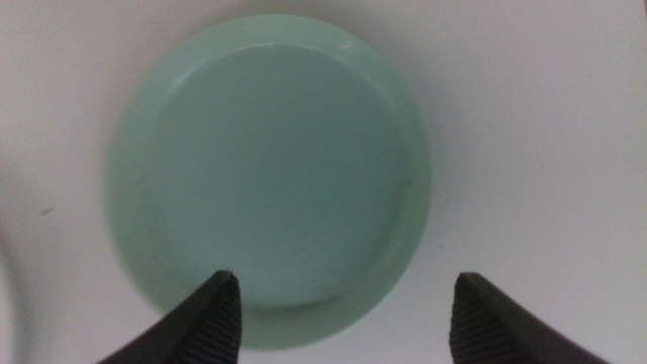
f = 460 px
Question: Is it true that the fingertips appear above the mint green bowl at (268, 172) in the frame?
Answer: No.

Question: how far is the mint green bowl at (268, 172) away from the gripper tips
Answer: From the end effector fingertips to the mint green bowl at (268, 172) it is 0.166 metres.

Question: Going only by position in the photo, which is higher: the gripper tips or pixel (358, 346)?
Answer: The gripper tips are higher in the photo.

